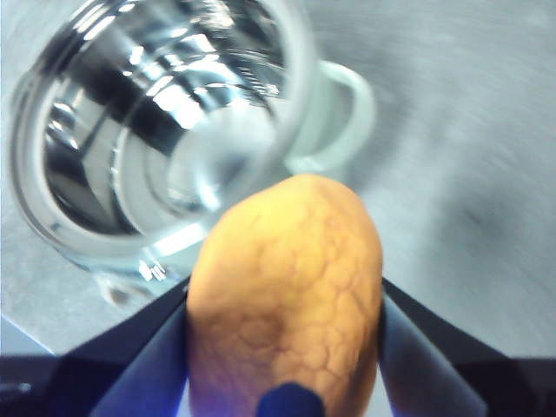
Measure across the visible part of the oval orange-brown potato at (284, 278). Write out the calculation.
Actual span ≈ 5.1 cm
Edge pixels: (284, 181), (284, 382)
Span in pixels = 382 - 181 = 201 px
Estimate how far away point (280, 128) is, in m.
0.221
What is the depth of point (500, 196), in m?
0.302
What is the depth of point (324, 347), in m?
0.085
